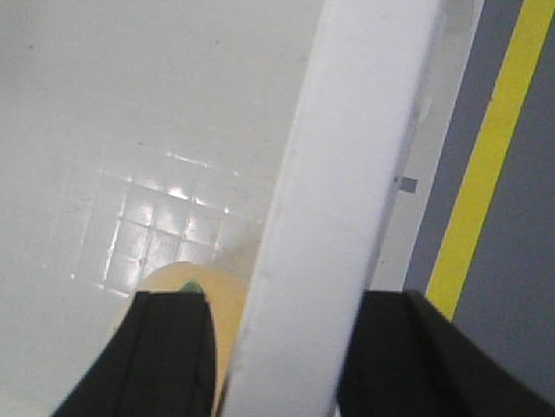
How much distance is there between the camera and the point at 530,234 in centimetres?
105.2

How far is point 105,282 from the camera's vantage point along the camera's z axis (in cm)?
33.7

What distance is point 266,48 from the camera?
1.058ft

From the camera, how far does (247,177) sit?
0.330m

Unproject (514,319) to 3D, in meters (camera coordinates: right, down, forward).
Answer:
(0.398, 0.186, 1.131)

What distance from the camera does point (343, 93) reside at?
0.088 meters

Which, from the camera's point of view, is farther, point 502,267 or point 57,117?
point 502,267

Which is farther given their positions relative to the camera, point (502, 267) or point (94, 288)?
point (502, 267)

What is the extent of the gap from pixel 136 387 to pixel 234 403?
0.013 metres

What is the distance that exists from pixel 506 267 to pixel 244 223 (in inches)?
33.02

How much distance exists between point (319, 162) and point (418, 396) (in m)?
0.034

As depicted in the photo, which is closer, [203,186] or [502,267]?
[203,186]

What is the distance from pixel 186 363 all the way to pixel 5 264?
28.3 centimetres

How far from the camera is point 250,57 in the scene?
322 mm

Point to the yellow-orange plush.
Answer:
(183,288)

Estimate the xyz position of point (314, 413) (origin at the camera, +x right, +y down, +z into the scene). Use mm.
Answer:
(5, 27, 89)

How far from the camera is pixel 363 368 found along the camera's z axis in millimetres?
97

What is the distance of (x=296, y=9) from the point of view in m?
0.321
